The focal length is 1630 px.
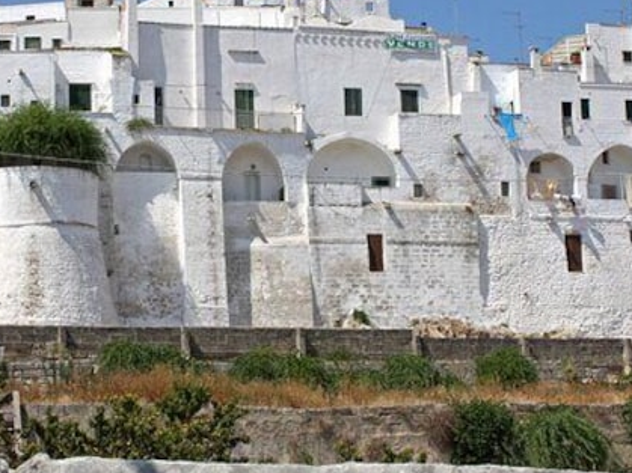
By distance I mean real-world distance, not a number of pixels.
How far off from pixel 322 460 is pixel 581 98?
36.9m

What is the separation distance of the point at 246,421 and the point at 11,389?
435 cm

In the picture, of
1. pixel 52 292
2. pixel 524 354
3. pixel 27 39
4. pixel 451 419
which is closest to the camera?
pixel 451 419

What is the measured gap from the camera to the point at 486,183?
5429 cm

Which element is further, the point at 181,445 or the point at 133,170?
the point at 133,170

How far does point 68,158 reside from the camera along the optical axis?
47.8 m

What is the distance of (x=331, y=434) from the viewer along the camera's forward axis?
22691mm

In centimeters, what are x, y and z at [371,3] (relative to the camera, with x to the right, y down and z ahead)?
(216, -900, 6287)

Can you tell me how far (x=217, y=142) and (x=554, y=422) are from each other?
2959 centimetres

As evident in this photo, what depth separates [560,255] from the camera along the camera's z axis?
176ft

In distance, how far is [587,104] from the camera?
56.7 meters

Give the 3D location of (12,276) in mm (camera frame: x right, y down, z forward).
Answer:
(-8590, 1136, 46053)

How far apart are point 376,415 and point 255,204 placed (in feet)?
95.2

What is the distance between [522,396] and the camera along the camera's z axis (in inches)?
1053

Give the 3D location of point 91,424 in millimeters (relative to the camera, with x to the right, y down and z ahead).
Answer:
(-2531, 2114, 18384)

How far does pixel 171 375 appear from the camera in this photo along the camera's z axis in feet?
88.0

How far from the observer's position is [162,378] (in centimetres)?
2623

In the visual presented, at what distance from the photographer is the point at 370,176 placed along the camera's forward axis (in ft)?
179

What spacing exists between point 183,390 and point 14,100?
3215 cm

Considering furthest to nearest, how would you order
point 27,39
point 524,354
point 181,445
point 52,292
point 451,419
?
point 27,39 → point 52,292 → point 524,354 → point 451,419 → point 181,445

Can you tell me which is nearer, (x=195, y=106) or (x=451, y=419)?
(x=451, y=419)

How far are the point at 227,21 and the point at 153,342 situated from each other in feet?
84.9
